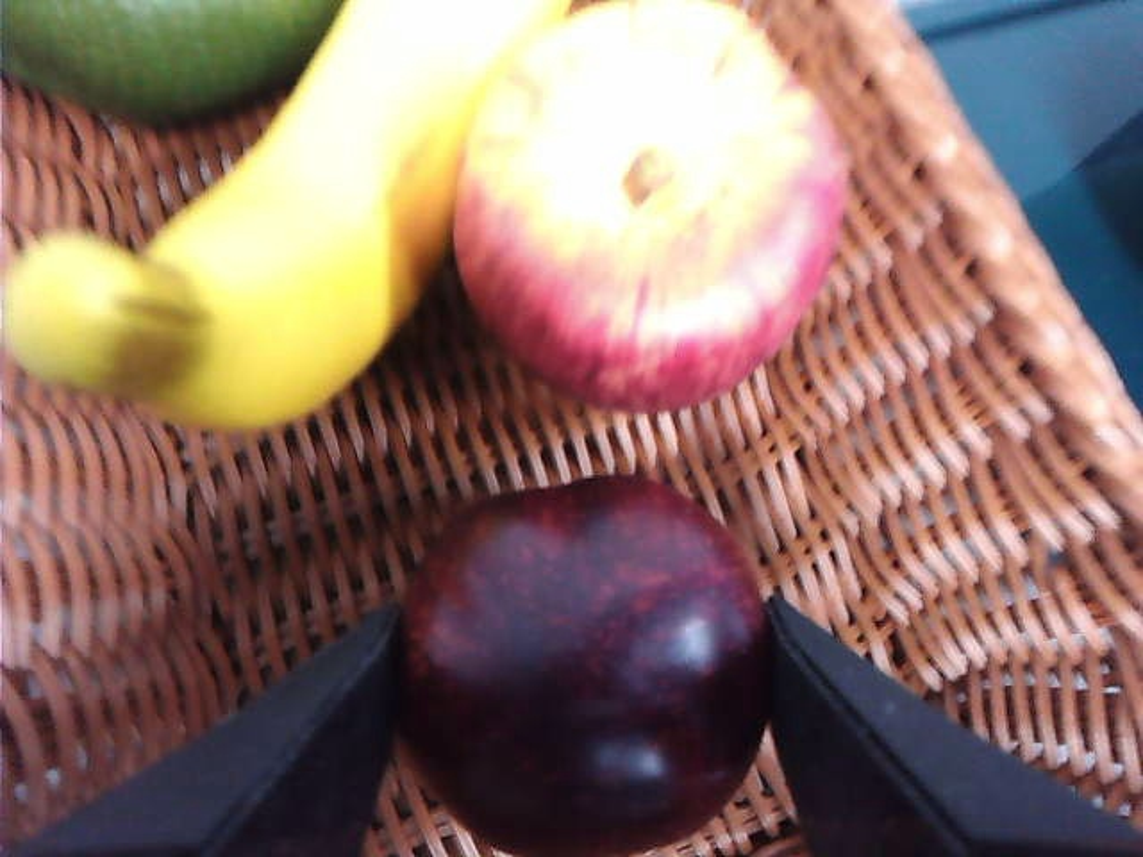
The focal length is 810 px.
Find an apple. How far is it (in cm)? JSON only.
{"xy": [584, 668], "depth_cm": 10.6}
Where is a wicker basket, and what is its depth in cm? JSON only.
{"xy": [926, 472], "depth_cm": 16.1}
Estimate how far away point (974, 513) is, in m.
0.155
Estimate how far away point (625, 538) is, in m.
0.116
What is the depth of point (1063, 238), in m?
0.220
